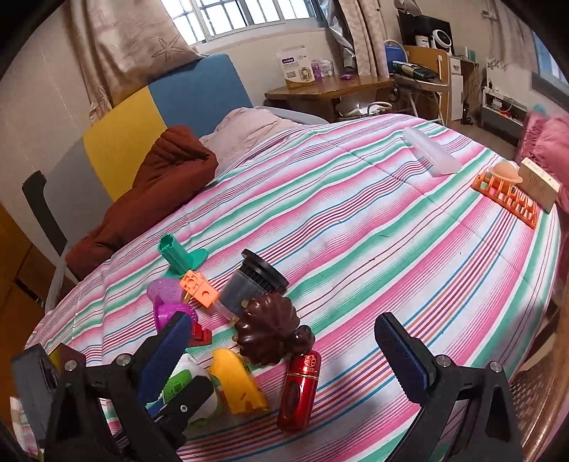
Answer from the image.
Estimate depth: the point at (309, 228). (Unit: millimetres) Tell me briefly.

Estimated at 272 mm.

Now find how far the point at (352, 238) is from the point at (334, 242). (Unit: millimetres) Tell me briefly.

Close to 22 mm.

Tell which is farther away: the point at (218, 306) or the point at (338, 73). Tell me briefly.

I think the point at (338, 73).

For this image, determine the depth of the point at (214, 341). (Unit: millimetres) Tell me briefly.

The depth is 205 mm.

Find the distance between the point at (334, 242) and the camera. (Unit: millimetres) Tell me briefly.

About 248 mm from the camera.

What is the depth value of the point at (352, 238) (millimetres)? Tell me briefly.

The depth is 244 mm.

